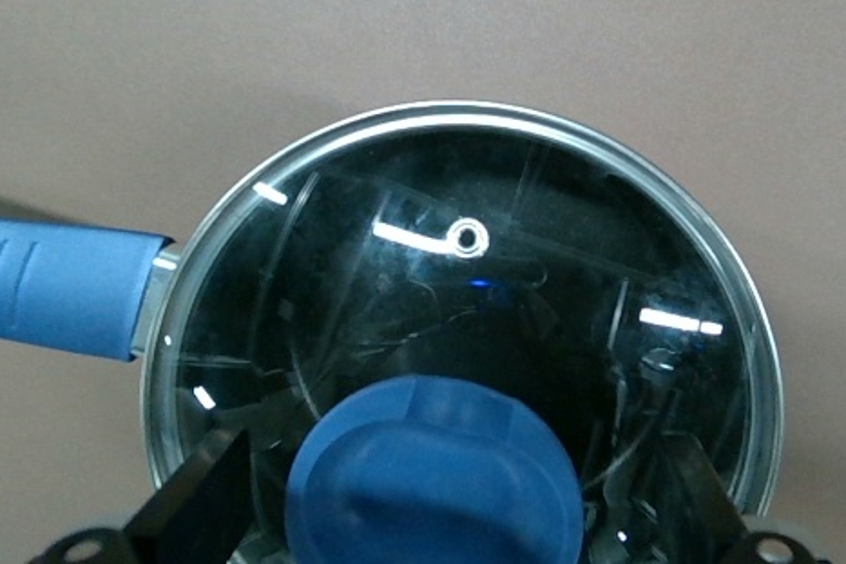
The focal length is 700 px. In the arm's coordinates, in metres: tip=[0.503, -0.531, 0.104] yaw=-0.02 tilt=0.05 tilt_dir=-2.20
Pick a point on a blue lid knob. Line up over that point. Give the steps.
Blue lid knob: at (435, 465)
Going straight down, the gripper lands at: (456, 445)
Error right in the picture ≈ -0.001 m
Error up in the picture ≈ 0.011 m (as if seen from straight overhead; perspective puts the point's pixel below the landing spot)
Picture right, in the arm's axes = (cos(yaw), sin(yaw)) = (cos(-0.02), sin(-0.02)) = (1.000, -0.020)
Picture up, in the arm's axes = (-sin(yaw), cos(yaw)) = (0.020, 1.000)
Move = error right * picture right + error up * picture up = -0.001 * (1.000, -0.020) + 0.011 * (0.020, 1.000) = (-0.001, 0.011) m
Target = tip + move = (0.503, -0.531) + (-0.001, 0.011) = (0.502, -0.520) m
Distance to move = sqrt((-0.001)^2 + 0.011^2) = 0.011 m
Lined up already (within 0.02 m)? 0.011 < 0.02, so yes
